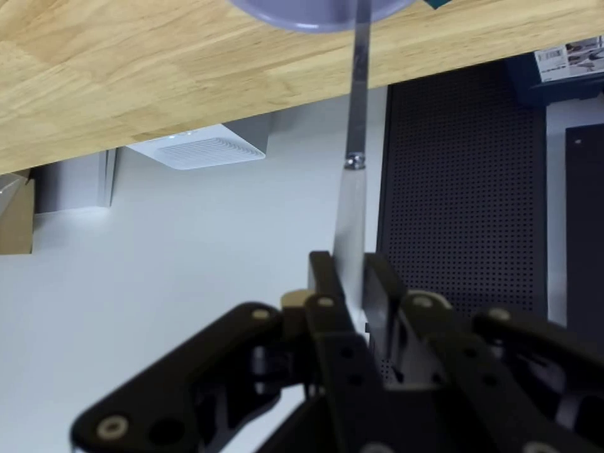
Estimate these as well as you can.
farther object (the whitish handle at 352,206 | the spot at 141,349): spot at 141,349
